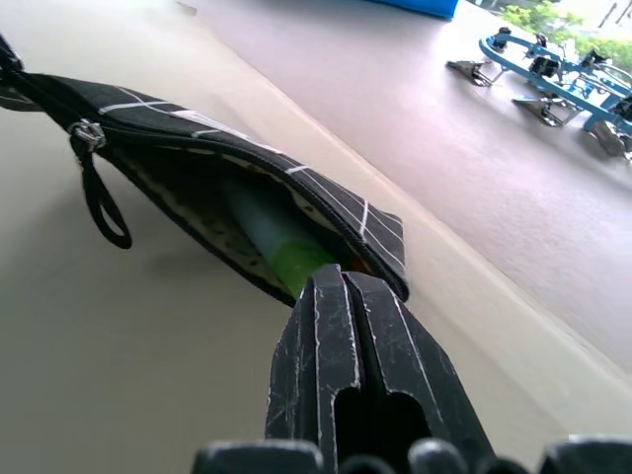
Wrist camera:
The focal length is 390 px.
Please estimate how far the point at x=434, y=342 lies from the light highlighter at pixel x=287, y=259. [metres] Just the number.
0.092
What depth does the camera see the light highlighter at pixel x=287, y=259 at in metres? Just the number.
0.154
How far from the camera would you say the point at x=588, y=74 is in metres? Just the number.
0.360
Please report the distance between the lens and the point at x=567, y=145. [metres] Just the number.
0.336
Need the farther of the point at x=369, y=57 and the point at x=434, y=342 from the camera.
point at x=369, y=57
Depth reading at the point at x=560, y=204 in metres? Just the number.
0.285
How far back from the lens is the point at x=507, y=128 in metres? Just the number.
0.339
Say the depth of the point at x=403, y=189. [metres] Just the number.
0.271
